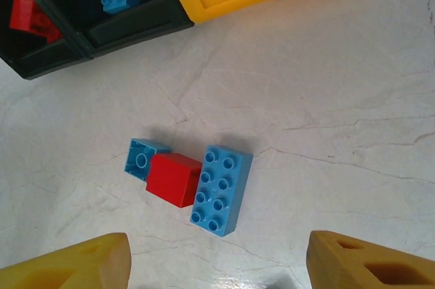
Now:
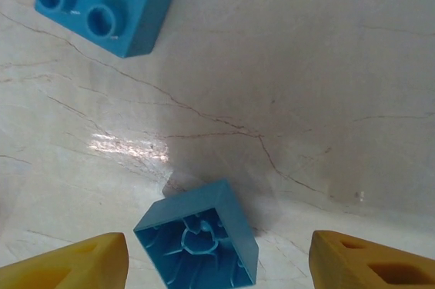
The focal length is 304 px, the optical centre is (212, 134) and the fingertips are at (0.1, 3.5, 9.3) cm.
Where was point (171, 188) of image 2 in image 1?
out of view
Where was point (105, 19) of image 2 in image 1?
[214, 224]
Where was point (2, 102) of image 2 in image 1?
[173, 258]
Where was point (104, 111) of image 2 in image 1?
[217, 259]
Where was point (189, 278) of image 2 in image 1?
out of view
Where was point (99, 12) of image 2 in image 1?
[212, 222]
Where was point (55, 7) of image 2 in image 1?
[197, 221]
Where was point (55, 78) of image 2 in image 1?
[195, 244]
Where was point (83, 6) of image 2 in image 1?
[206, 220]
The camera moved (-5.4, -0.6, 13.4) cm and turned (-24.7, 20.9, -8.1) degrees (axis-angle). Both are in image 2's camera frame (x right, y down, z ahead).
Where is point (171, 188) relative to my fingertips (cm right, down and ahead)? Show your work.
In image 1: out of view, so can't triangulate
Estimated depth ≈ 12.1 cm
Right of the camera = (x − centre x) × depth / focal length = (171 − 212) × 12.1 / 304 = -1.6 cm
Down from the camera = (y − centre y) × depth / focal length = (188 − 134) × 12.1 / 304 = 2.1 cm
From the fingertips = (right, down, depth) − fingertips = (-1.6, 2.1, 12.1) − (0.1, 3.5, 9.3) = (-1.7, -1.4, 2.8) cm
Between the fingers? no
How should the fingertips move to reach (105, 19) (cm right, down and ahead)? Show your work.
In image 1: (214, 224)
Lens distortion: small
Without the rotation = (214, 224) rotated by (24.7, -20.9, 8.1) degrees = (95, 82)
Disparity in y = 82 − 19 = 63 px
Pixels from centre = 82 − 134 = -52 px
Depth = (focal length × move down − pixels from centre × move ahead) / disparity = (304 × (-0.6) − (-52) × 13.4) / 63 = (-182.4 − (-696.8)) / 63 = 514.4 / 63 = 8.2 cm
Right of the camera = (x − centre x) × depth / focal length = (105 − 212) × 8.2 / 304 = -2.9 cm
Down from the camera = (y − centre y) × depth / focal length = (19 − 134) × 8.2 / 304 = -3.1 cm
From the fingertips = (right, down, depth) − fingertips = (-2.9, -3.1, 8.2) − (0.1, 3.5, 9.3) = (-3.0, -6.6, -1.1) cm
Between the fingers? no
